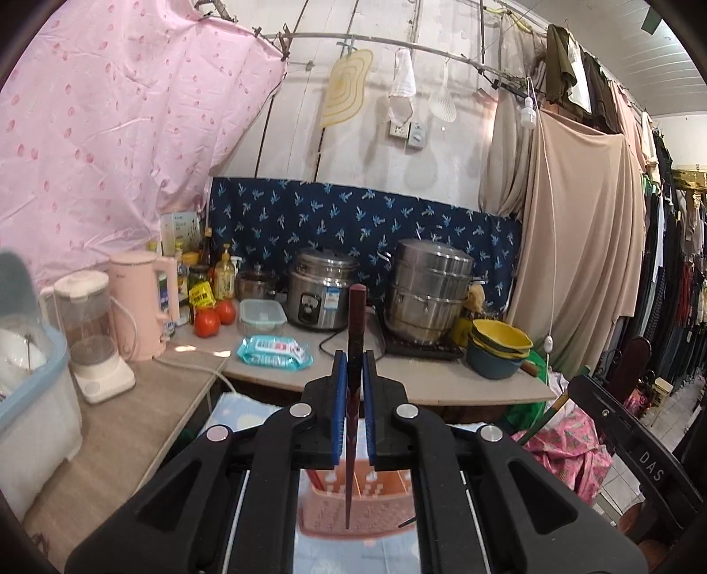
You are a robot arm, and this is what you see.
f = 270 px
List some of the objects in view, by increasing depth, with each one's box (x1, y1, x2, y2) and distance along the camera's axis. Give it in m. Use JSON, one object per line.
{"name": "pink plastic basket", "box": [299, 461, 415, 538], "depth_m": 0.251}
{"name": "pink electric kettle", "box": [108, 251, 179, 361], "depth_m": 0.472}
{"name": "blue wet wipes pack", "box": [236, 335, 314, 371], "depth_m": 0.680}
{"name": "red tomato", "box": [194, 308, 220, 338], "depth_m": 0.727}
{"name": "clear plastic container", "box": [239, 299, 287, 336], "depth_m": 0.804}
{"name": "stainless steel steamer pot", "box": [380, 239, 473, 345], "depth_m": 0.808}
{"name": "red tomato", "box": [215, 300, 236, 325], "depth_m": 0.828}
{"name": "yellow cutting board", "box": [319, 49, 373, 128], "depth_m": 0.872}
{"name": "silver rice cooker", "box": [285, 248, 358, 330], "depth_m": 0.883}
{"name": "yellow plastic basin", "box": [472, 319, 533, 353], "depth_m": 0.898}

